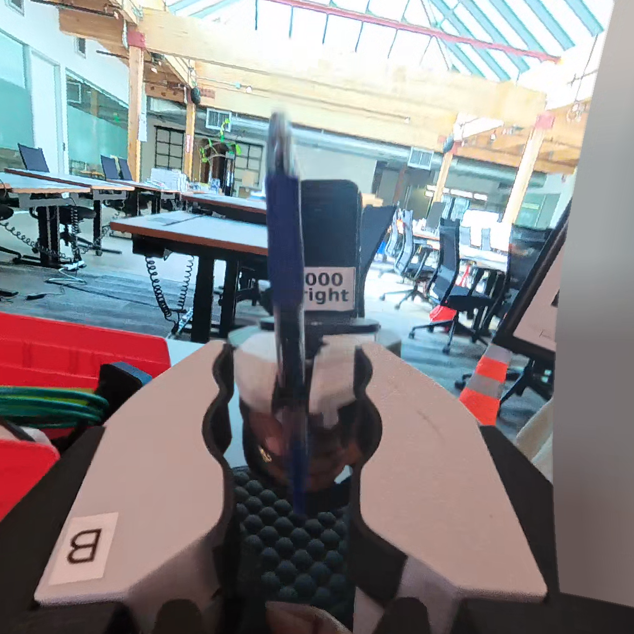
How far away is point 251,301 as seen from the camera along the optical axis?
389.6 centimetres

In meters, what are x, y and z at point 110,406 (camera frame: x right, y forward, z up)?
(-0.196, 0.393, -0.089)

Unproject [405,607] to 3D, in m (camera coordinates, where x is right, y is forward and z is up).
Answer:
(0.012, 0.054, -0.040)

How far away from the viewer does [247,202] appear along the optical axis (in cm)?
305.7

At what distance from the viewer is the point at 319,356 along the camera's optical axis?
16.5 cm

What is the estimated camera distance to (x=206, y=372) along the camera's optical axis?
4.25 inches

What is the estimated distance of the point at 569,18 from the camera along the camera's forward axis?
5.43m

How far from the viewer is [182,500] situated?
0.231ft

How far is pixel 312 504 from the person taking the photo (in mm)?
311

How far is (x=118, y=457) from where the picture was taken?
0.08 m

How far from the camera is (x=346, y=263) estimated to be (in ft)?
0.91

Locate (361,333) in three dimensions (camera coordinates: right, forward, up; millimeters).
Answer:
(24, 244, -13)
